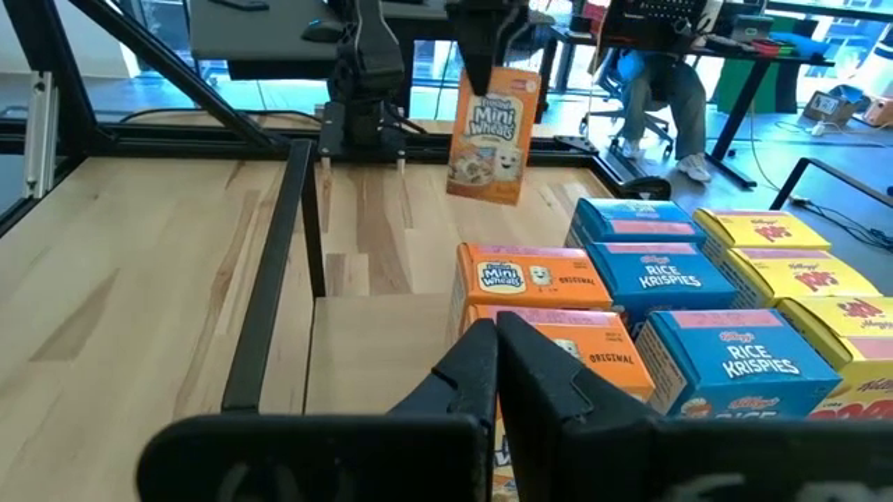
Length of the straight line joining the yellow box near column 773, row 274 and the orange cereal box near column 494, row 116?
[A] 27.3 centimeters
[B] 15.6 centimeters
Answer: [A] 27.3 centimeters
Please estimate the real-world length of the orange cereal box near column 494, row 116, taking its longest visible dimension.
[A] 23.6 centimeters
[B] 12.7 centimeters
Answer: [B] 12.7 centimeters
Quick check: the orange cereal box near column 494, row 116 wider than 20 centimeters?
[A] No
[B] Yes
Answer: [A] No
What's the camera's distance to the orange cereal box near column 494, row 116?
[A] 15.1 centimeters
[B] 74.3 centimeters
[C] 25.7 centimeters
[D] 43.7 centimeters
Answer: [D] 43.7 centimeters
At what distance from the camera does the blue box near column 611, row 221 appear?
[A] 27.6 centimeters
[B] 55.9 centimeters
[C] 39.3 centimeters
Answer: [A] 27.6 centimeters
